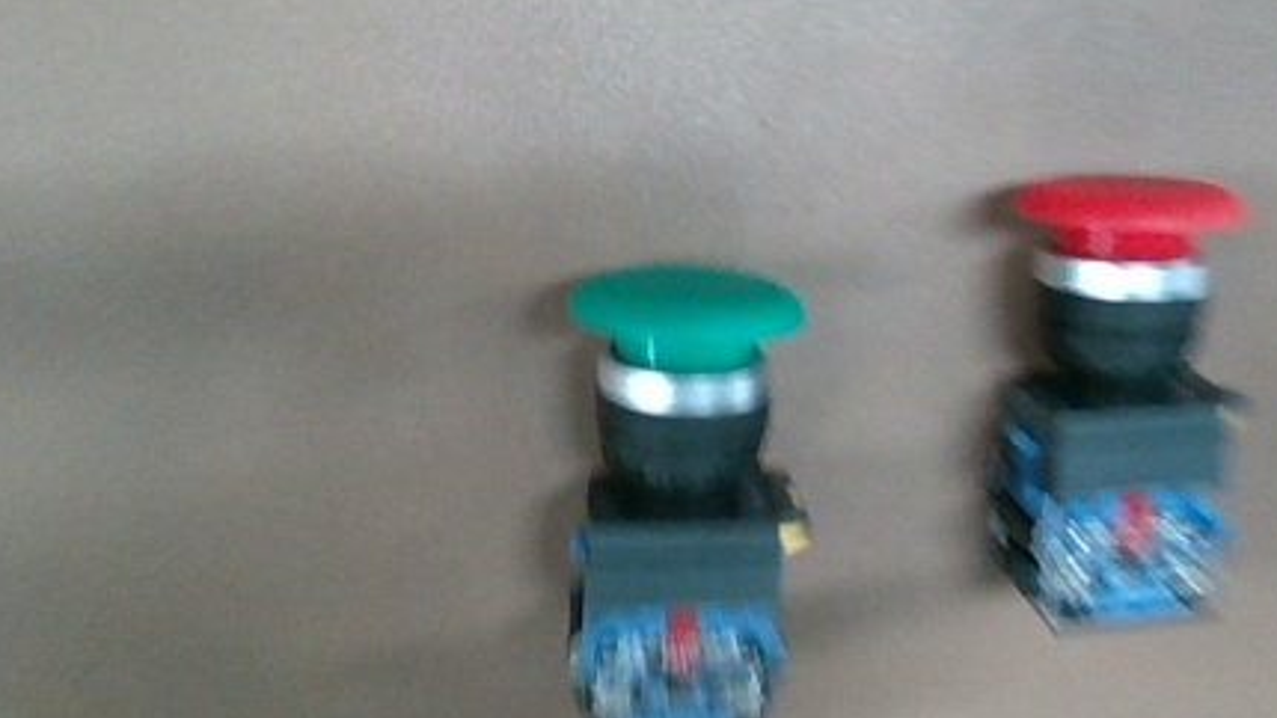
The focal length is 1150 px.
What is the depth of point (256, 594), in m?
0.201
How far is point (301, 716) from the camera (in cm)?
20.6
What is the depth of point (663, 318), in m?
0.176
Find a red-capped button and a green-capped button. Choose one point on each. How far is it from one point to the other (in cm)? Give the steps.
Red-capped button: pixel (1103, 218), depth ≈ 18.6 cm
Green-capped button: pixel (666, 318), depth ≈ 17.6 cm
Difference across the image ≈ 7.1 cm
Depth difference = 18.6 − 17.6 = 1.0 cm
Straight-line distance = √(difference across the image² + depth difference²) = √(7.1² + 1.0²) = 7.2 cm
